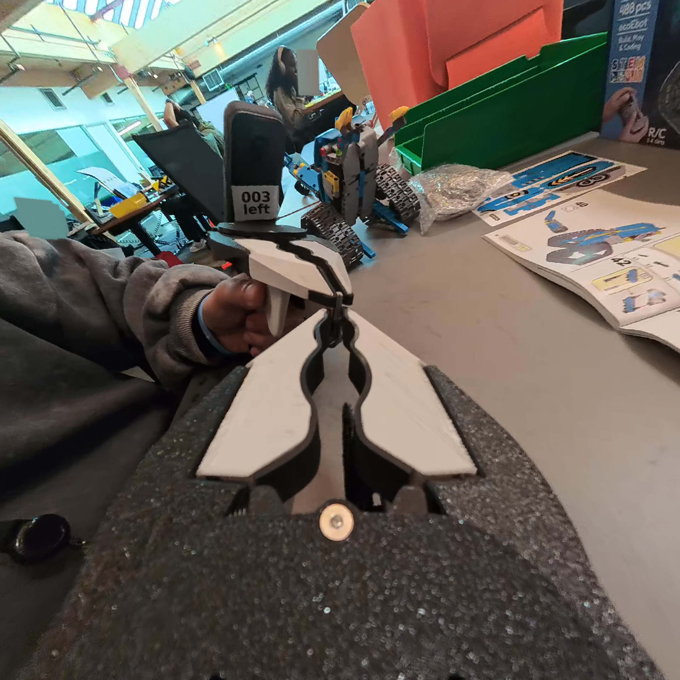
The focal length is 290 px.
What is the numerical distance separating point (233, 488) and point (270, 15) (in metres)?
7.096

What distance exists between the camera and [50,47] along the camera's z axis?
13.659 ft

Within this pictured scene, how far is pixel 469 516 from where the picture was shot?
0.183 feet

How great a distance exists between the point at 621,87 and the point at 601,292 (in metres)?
0.346

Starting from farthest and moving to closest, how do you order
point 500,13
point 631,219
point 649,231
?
1. point 500,13
2. point 631,219
3. point 649,231

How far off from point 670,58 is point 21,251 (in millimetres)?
697

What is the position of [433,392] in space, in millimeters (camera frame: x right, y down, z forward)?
(28, 15, 84)

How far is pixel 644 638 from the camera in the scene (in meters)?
0.111

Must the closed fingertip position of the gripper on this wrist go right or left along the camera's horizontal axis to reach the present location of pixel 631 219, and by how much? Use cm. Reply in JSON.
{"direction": "right", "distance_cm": 27.0}

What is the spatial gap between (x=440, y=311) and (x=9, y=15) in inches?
232.44

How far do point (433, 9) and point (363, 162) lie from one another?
0.382 m

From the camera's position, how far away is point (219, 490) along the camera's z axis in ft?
0.198

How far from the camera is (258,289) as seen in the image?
7.59 inches

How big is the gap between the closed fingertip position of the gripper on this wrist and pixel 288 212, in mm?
680

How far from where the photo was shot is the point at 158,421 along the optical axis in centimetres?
35.3

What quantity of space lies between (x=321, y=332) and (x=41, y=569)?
27.1 cm

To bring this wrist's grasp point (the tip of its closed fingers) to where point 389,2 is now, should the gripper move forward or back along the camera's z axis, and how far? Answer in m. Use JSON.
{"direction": "forward", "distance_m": 0.370}

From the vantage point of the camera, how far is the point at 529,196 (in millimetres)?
370

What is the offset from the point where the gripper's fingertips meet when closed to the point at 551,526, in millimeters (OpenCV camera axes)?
(41, 51, -98)

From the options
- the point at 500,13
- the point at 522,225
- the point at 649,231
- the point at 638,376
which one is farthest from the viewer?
the point at 500,13

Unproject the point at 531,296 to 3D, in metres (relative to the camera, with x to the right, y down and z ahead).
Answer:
(0.170, -0.038, 0.252)

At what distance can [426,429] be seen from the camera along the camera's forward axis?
73mm

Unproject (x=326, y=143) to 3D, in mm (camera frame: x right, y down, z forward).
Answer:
(-16, -228, 331)

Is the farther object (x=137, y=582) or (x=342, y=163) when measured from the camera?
(x=342, y=163)

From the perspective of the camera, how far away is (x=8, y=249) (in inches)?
11.21

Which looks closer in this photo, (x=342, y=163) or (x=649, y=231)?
(x=649, y=231)
